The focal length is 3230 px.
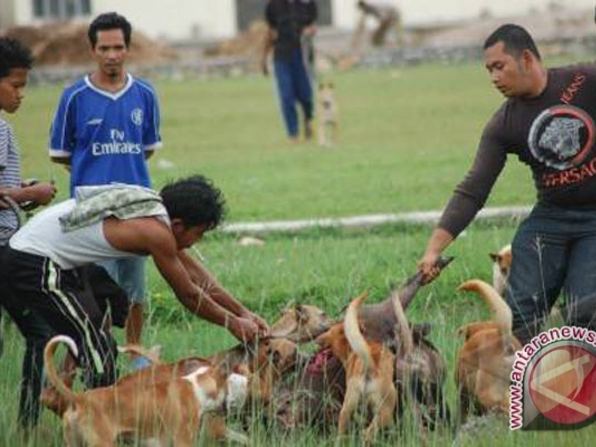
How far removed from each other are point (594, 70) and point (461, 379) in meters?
1.80

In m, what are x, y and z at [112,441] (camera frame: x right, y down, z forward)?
(-0.64, 0.76, 11.24)

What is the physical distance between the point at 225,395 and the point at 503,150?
236cm

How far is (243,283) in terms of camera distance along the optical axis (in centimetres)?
1967

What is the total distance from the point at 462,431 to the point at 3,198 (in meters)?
2.22

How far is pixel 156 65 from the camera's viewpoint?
76313 millimetres

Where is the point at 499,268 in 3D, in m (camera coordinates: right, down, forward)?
(1.11, 0.25, 17.80)

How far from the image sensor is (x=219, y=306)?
13125mm

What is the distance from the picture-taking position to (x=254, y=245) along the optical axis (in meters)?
23.0

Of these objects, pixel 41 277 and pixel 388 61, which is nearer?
pixel 41 277

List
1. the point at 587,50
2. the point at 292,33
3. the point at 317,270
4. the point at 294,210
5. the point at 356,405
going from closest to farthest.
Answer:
the point at 356,405
the point at 317,270
the point at 294,210
the point at 292,33
the point at 587,50

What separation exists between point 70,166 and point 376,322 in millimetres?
3704

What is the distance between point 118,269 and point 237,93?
4635 centimetres

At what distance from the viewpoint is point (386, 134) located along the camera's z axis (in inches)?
1677

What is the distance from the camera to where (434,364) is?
1233cm

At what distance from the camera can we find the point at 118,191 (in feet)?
41.1

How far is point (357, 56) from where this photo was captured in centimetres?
7531

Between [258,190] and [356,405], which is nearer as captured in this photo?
[356,405]

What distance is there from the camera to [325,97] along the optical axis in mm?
40000

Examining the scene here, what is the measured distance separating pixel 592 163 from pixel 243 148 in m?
27.6

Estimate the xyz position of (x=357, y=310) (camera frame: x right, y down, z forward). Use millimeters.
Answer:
(227, 332, 12266)

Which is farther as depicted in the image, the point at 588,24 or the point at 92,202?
the point at 588,24

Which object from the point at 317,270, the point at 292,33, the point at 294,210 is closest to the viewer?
the point at 317,270
